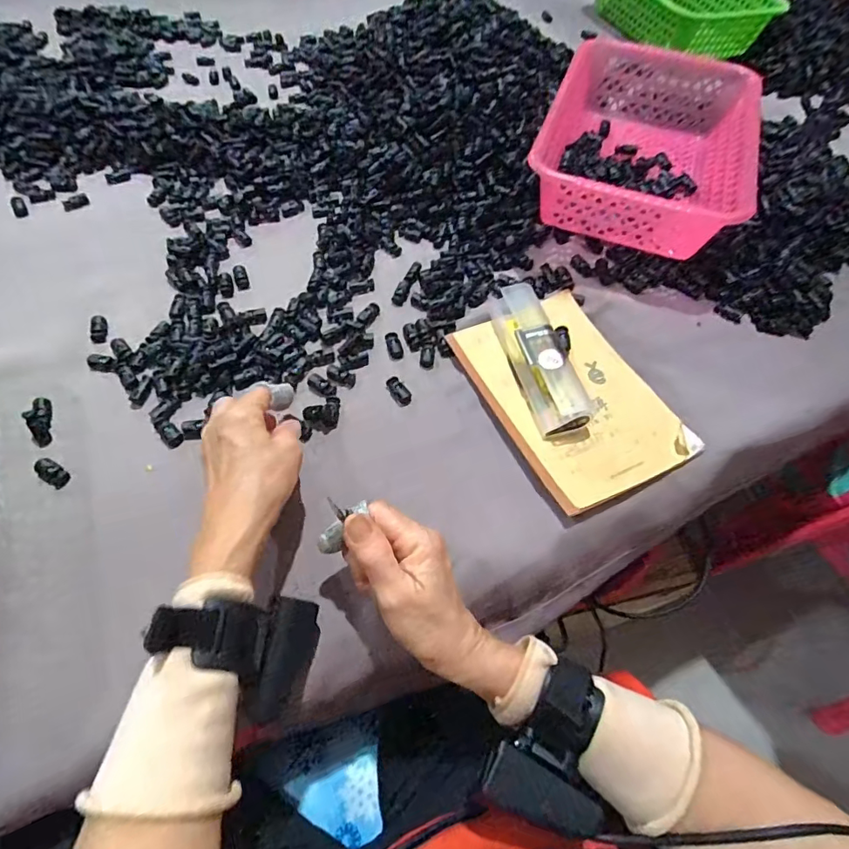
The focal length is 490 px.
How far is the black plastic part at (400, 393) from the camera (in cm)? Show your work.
Edges: (388, 378), (409, 404)
Actual span ≈ 3.1 cm
Span in pixels = √((409 - 388)² + (404 - 378)²) = 33 px
Distance from the camera = focal length · actual span / span in pixels = 490 · 3.1 / 33 = 46.0 cm
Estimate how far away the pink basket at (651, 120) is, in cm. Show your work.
Edges: (529, 149), (759, 148)
Actual span ≈ 26.8 cm
Span in pixels = √((759 - 529)² + (149 - 148)²) = 230 px
Distance from the camera = focal length · actual span / span in pixels = 490 · 26.8 / 230 = 57.1 cm
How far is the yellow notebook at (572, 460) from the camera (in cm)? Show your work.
Edges: (485, 321), (610, 501)
Actual span ≈ 20.6 cm
Span in pixels = √((610 - 485)² + (501 - 321)²) = 219 px
Distance from the camera = focal length · actual span / span in pixels = 490 · 20.6 / 219 = 46.1 cm
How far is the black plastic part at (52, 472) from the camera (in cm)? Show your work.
Edges: (34, 462), (67, 484)
Actual span ≈ 3.2 cm
Span in pixels = √((67 - 34)² + (484 - 462)²) = 40 px
Distance from the camera = focal length · actual span / span in pixels = 490 · 3.2 / 40 = 39.2 cm
